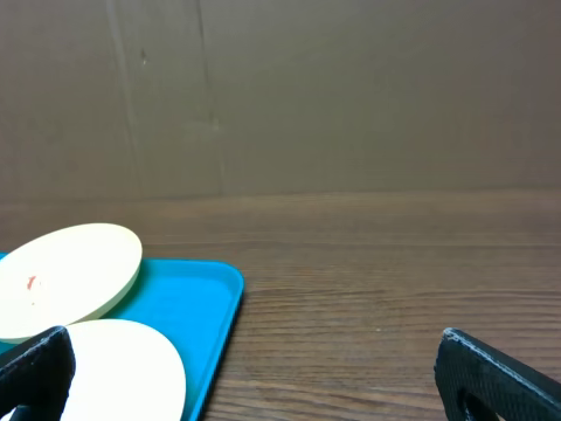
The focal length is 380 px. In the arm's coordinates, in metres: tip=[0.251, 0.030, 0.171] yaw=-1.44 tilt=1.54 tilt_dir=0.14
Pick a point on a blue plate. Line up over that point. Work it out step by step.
Blue plate: at (181, 298)
Spot straight below the gripper: below the picture
Offset right in the picture ≈ -0.096 m
Offset up in the picture ≈ 0.247 m
Picture right, in the arm's axes = (cos(yaw), sin(yaw)) = (cos(-1.44), sin(-1.44)) = (0.130, -0.991)
Picture up, in the arm's axes = (-sin(yaw), cos(yaw)) = (0.991, 0.130)
Move = offset right × picture right + offset up × picture up = -0.096 × (0.130, -0.991) + 0.247 × (0.991, 0.130) = (0.232, 0.127) m
New position = tip + move = (0.251, 0.030) + (0.232, 0.127) = (0.483, 0.157) m
Distance to move = √(0.232² + 0.127²) = 0.264 m
Lined up before moving (within 0.02 m)? 0.264 ≥ 0.02, so no
